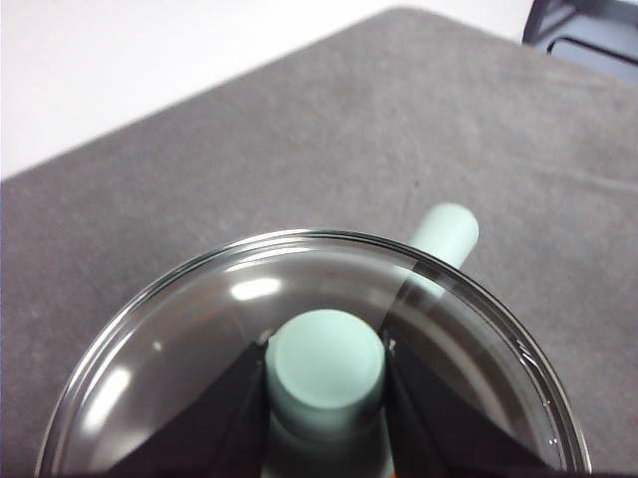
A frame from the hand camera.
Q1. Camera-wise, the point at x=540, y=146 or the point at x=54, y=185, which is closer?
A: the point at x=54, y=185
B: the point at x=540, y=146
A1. A

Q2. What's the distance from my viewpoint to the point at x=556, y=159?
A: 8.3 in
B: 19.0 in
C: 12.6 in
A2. B

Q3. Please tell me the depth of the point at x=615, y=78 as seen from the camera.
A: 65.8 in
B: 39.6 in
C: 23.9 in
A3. C

